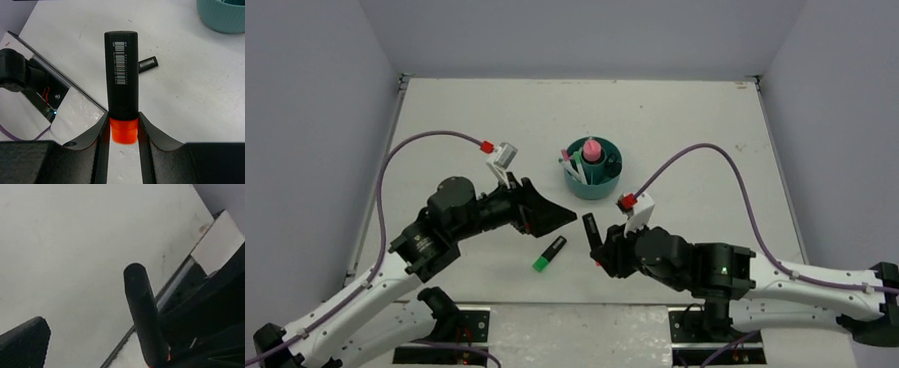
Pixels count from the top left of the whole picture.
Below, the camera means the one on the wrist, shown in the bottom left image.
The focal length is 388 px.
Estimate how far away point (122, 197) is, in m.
0.585
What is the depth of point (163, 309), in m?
0.565
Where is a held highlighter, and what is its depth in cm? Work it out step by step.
Position in the image: (141, 317)
Edges: (133, 319), (157, 311)
Size in the image = √((157 - 133)² + (319 - 311)²) = 25 px
Physical size ≈ 1.4 cm
Distance from the camera = focal length · physical size / size in the image = 388 · 1.4 / 25 = 21.7 cm
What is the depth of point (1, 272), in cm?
40.0
